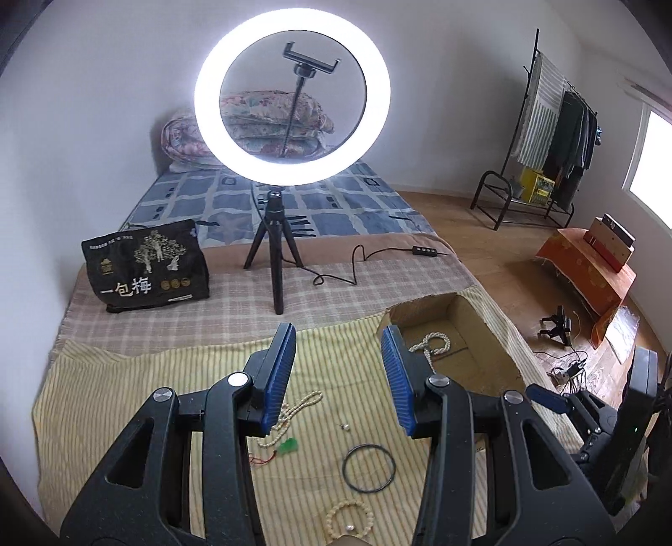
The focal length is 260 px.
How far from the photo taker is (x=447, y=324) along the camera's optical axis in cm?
45.5

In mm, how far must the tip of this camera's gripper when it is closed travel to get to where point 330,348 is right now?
280

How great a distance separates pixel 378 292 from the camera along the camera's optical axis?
0.514 metres

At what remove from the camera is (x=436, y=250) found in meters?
0.656

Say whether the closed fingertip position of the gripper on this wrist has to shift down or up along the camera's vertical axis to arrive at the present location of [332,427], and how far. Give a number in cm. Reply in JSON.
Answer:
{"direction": "down", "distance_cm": 18.1}

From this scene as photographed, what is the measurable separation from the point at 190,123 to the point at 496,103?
2151mm

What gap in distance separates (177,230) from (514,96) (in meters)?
2.516

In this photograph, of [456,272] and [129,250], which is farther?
[456,272]

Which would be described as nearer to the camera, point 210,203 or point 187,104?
point 210,203

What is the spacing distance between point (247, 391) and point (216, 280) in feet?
1.493

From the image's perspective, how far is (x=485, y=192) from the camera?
6.519 ft

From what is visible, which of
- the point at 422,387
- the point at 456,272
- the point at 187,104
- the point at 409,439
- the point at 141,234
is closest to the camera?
the point at 422,387

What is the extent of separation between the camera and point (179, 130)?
79.5 cm

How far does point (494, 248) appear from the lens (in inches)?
56.33

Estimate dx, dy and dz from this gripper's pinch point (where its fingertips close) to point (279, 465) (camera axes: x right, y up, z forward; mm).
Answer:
(-71, -212, 111)

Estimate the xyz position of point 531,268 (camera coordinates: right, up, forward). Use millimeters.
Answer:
(1264, -23, 1335)

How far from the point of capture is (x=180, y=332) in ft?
1.201

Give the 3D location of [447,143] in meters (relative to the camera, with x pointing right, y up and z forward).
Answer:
(0.843, 0.927, 1.698)

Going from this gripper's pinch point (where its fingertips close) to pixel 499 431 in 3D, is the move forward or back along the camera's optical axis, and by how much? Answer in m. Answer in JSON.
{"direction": "back", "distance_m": 0.078}

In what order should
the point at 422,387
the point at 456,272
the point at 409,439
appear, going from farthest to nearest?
the point at 456,272, the point at 409,439, the point at 422,387

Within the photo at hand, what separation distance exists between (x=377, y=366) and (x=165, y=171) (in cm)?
116.9

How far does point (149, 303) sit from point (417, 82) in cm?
182.7

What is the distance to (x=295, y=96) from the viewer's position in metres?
0.280

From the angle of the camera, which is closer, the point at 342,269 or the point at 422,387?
the point at 422,387

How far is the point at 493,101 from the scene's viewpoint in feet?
4.891

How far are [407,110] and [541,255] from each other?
4.376 feet

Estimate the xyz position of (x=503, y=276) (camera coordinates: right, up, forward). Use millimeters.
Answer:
(917, -61, 1218)
